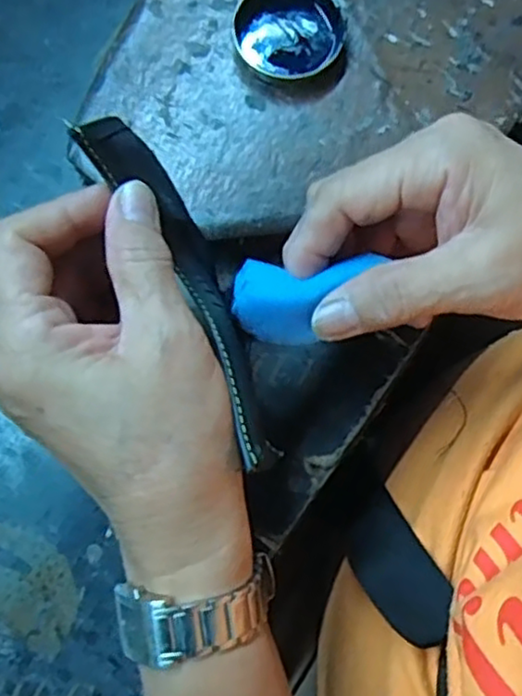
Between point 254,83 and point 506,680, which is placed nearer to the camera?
point 506,680

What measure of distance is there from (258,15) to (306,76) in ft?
0.123

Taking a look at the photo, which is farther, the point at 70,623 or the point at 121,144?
the point at 70,623

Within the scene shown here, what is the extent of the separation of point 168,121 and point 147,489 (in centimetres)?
18.0

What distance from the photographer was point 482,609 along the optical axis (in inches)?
8.44

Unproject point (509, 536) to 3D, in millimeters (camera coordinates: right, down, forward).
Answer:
(90, 68, 242)

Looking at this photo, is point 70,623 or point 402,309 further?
point 70,623

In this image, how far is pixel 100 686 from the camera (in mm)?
275

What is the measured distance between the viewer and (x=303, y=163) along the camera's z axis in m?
0.306

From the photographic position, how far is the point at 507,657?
0.196 metres

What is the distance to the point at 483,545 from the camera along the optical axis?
0.245m

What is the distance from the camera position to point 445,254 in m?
0.224

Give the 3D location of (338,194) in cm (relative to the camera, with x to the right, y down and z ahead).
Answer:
(2.6, -5.2, 23.1)

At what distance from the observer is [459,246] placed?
0.223 metres

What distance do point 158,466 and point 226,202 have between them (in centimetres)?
14.0

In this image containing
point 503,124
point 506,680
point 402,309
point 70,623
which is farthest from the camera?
point 503,124

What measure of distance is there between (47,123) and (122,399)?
0.191m

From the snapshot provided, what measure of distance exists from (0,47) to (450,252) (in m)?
0.256

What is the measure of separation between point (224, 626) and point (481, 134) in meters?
0.179

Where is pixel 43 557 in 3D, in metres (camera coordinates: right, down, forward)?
(-0.092, 0.089, 0.289)

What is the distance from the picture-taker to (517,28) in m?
0.319

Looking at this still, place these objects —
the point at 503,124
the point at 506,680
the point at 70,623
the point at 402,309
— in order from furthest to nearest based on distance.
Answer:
1. the point at 503,124
2. the point at 70,623
3. the point at 402,309
4. the point at 506,680

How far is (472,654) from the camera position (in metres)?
0.208
